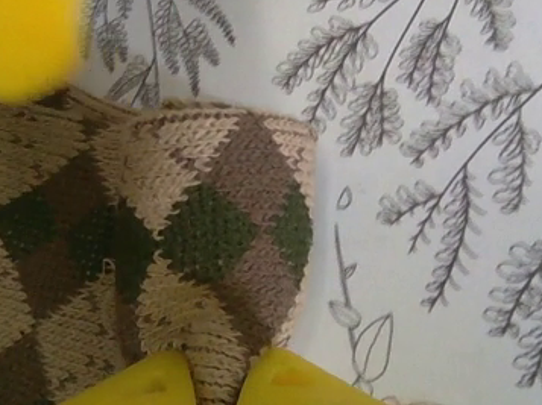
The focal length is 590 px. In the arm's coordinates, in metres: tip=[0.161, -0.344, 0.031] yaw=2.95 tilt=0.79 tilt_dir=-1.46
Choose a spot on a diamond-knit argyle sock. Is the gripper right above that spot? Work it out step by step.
Diamond-knit argyle sock: at (157, 231)
Going straight down, the gripper lands at: (244, 379)
Gap right in the image ≈ -0.004 m
Gap up in the image ≈ 0.023 m
Image right, in the arm's axes = (cos(yaw), sin(yaw)) = (cos(2.95), sin(2.95)) = (-0.982, 0.190)
Image up, in the arm's axes = (-sin(yaw), cos(yaw)) = (-0.190, -0.982)
Move = gap right × image right + gap up × image up = -0.004 × (-0.982, 0.190) + 0.023 × (-0.190, -0.982) = (0.000, -0.023) m
Goal = tip + move = (0.161, -0.344) + (0.000, -0.023) = (0.161, -0.367) m
Length of the move = √(0.000² + (-0.023)²) = 0.023 m
Lined up (within 0.02 m)? 0.023 ≥ 0.02, so no
